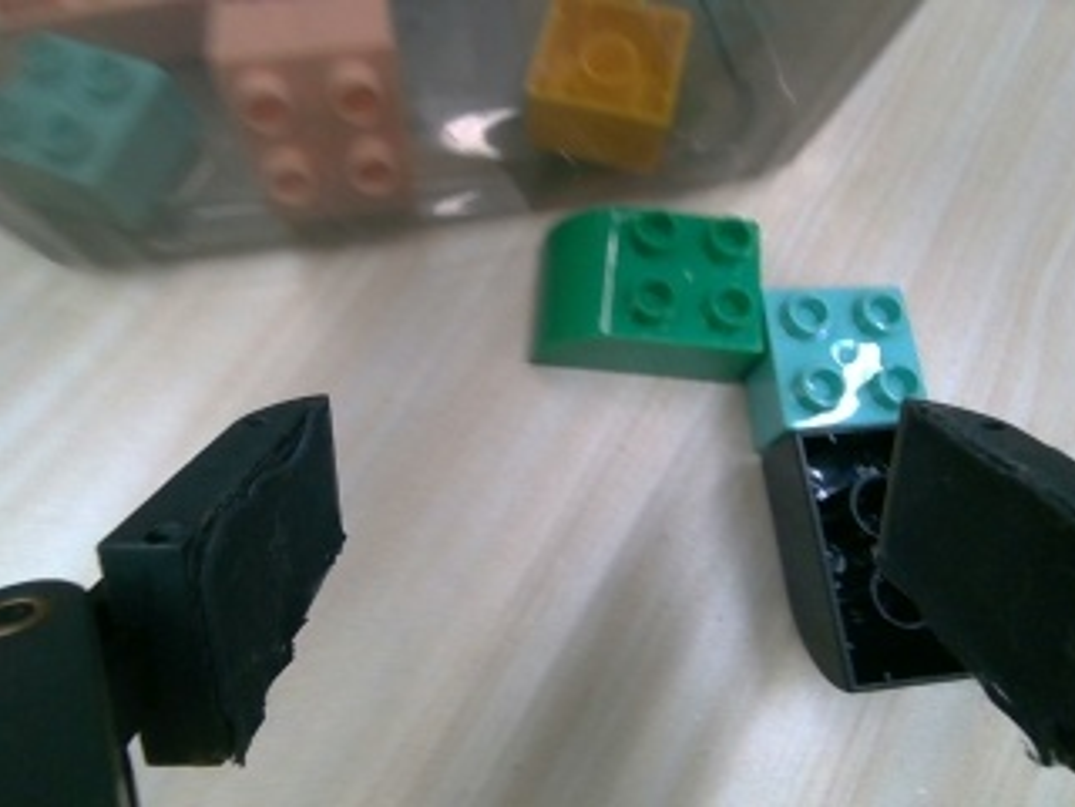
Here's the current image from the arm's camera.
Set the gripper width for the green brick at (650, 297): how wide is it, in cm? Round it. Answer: Maybe 3 cm.
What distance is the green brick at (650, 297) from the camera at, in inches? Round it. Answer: The green brick at (650, 297) sits about 6 in away.
